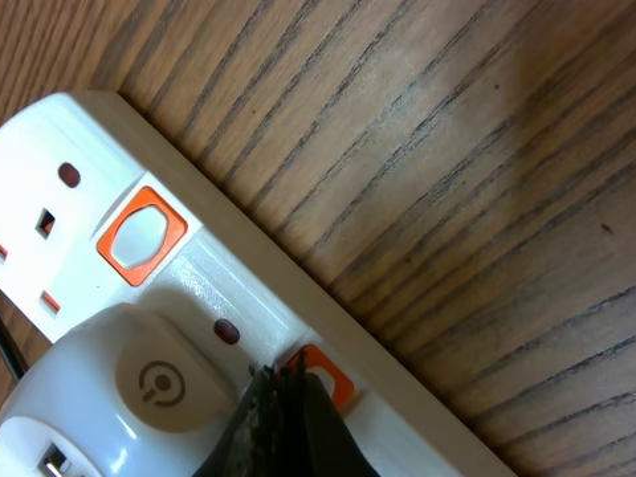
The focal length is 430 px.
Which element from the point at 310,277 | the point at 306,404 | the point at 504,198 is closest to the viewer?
the point at 306,404

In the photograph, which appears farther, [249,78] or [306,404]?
[249,78]

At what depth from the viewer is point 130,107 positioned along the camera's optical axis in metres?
0.115

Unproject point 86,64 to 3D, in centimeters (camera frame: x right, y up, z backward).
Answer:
(-6.6, 5.0, -11.9)

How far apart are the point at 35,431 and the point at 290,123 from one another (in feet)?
0.274

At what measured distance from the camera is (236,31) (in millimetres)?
102

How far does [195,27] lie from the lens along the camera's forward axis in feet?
0.345

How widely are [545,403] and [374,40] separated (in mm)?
94

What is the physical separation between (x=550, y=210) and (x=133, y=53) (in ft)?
0.362

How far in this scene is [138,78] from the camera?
0.115 meters

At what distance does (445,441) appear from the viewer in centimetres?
10.3

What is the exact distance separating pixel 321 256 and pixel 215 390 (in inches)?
1.69

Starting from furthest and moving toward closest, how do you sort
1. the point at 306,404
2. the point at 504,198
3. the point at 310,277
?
1. the point at 310,277
2. the point at 504,198
3. the point at 306,404

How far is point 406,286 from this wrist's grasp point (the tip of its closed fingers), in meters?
0.038

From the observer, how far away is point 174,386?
3.24 inches

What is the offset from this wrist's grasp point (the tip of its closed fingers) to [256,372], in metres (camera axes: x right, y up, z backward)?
(-0.010, 0.002, -0.007)

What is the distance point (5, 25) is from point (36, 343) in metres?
0.116

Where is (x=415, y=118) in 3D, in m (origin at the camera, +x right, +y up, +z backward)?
(0.021, 0.026, -0.096)

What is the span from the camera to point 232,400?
9.0cm

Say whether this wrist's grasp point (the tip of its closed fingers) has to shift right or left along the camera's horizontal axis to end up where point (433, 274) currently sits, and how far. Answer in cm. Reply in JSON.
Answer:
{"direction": "right", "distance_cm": 3.3}

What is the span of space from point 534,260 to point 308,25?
0.239 ft

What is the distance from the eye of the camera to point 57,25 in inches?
4.65

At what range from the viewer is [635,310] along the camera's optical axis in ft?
0.309

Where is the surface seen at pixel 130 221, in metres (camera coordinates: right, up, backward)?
(-0.045, 0.004, -0.101)

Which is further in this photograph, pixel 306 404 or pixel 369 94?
pixel 369 94

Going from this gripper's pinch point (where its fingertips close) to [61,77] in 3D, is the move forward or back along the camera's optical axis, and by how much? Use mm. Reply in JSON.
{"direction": "forward", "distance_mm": 29}
